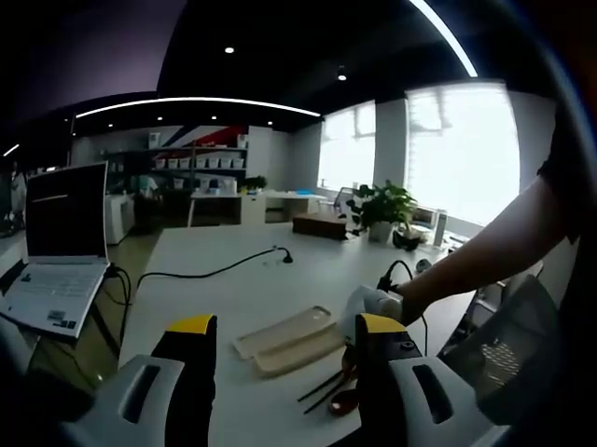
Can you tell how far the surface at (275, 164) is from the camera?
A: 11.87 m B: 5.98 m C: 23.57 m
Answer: B
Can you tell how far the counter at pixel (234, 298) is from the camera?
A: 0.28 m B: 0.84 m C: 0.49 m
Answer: C
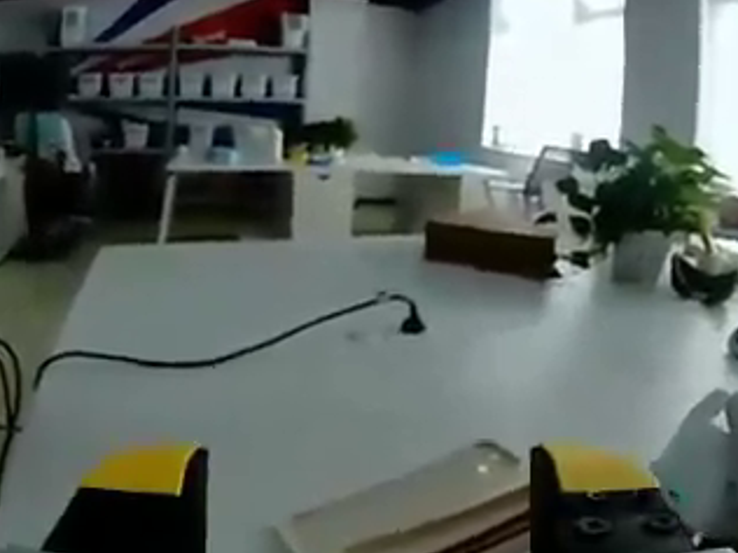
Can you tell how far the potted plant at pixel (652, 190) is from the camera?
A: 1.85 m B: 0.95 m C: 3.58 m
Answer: B
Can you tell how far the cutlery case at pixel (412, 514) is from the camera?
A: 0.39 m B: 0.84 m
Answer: A
